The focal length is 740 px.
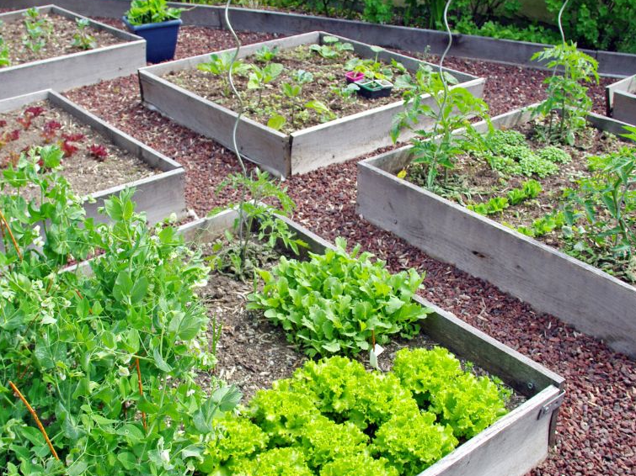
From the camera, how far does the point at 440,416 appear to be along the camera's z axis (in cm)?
278

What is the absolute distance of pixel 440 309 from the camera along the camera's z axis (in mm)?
3198

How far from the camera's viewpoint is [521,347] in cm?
336

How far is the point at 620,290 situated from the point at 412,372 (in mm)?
1058

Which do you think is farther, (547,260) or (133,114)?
(133,114)

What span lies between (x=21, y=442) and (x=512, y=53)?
17.7ft

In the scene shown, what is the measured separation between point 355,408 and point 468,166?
7.09 feet

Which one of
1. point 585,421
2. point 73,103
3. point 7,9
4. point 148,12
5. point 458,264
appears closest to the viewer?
point 585,421

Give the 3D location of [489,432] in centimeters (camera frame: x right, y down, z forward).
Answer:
(58, 66, 253)

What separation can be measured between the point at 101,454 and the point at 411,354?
1.31 meters

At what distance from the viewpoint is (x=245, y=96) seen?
5.24 meters

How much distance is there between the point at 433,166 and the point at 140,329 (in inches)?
87.5

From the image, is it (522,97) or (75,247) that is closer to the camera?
(75,247)

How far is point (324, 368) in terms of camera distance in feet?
9.13

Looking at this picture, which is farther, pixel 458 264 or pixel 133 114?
pixel 133 114

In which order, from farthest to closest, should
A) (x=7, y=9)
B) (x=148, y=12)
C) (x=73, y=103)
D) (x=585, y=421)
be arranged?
(x=7, y=9) → (x=148, y=12) → (x=73, y=103) → (x=585, y=421)

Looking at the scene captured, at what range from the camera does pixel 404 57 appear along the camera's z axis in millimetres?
5822

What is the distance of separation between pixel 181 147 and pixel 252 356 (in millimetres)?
2343

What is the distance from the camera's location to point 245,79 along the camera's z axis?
5.61 m

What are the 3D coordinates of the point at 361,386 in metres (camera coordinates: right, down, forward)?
(0.16, 0.55, 2.73)

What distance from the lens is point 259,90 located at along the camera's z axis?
17.5ft

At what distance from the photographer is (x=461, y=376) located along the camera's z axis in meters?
2.83

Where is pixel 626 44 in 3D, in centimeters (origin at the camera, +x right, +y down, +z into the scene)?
(261, -164, 637)
